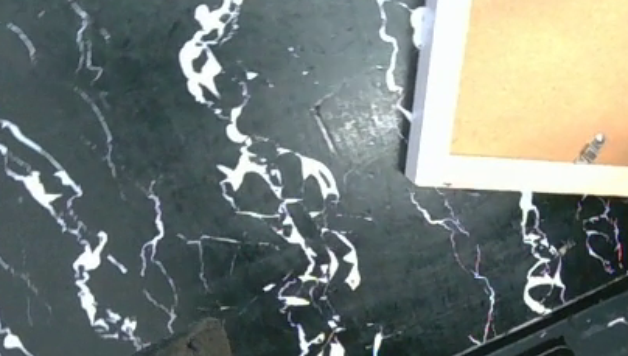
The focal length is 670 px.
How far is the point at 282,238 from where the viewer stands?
1.160 ft

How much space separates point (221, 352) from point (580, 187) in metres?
0.263

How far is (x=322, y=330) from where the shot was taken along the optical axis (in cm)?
37.1

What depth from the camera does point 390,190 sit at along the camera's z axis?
0.354m

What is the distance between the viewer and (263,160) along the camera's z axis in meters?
0.341

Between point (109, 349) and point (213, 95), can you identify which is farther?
point (109, 349)

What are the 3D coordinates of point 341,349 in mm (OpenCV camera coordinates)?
(16, 96, 376)

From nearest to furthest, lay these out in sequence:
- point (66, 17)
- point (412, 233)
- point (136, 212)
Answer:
point (66, 17) → point (136, 212) → point (412, 233)

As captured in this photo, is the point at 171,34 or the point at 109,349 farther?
the point at 109,349

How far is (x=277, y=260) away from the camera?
35.6 centimetres

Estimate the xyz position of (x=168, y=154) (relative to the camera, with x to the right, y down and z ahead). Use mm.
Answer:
(-66, -10, 335)

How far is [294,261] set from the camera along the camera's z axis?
14.08 inches

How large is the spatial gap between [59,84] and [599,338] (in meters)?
0.334

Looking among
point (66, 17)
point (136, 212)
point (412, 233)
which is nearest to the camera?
point (66, 17)

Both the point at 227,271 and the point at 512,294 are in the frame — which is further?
the point at 512,294

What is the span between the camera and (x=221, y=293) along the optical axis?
357mm

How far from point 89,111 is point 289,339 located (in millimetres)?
151

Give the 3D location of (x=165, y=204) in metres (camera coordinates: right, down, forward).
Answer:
(-0.069, 0.014, 0.341)

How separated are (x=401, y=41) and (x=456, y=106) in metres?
0.041

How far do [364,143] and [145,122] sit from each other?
4.05 inches

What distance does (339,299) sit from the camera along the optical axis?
14.44 inches

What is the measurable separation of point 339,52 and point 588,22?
0.417ft

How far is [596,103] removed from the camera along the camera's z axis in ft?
1.128
